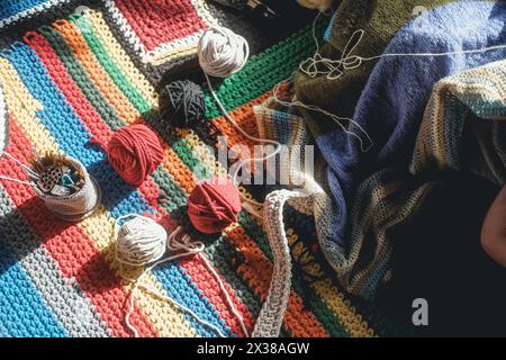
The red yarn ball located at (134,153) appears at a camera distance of 113.1 cm.
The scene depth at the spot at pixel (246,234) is 117.9 cm.
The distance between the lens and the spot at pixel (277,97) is 123.4 cm.
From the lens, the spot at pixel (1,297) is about 112.4 cm away.
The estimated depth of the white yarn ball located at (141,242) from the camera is 111.3 cm.
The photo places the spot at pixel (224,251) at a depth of 117.0 cm.
